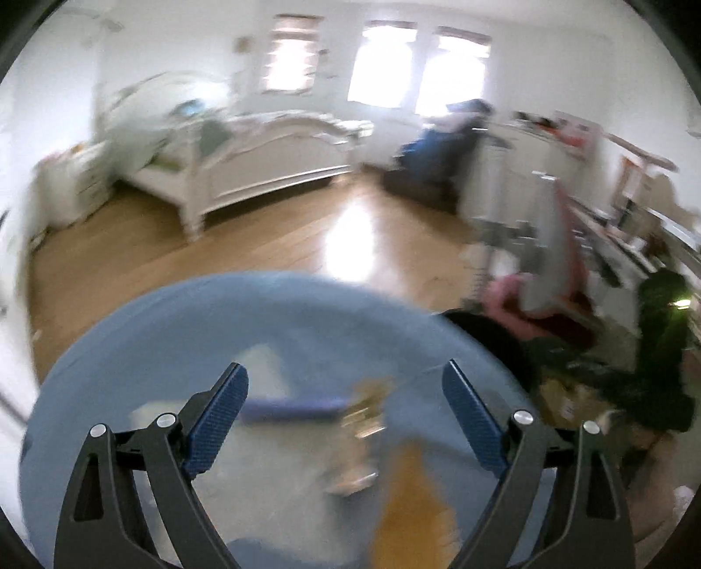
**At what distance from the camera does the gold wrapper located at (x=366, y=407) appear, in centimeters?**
22.6 centimeters

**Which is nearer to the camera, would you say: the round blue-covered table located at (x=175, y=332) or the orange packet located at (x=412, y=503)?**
The orange packet

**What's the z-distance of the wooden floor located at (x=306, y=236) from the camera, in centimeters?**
164.0 centimeters

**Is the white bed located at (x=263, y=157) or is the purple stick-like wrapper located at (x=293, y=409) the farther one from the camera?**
The white bed

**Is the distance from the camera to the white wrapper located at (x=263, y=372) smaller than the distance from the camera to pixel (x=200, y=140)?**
Yes

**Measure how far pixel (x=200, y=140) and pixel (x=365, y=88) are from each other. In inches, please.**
118.6 inches

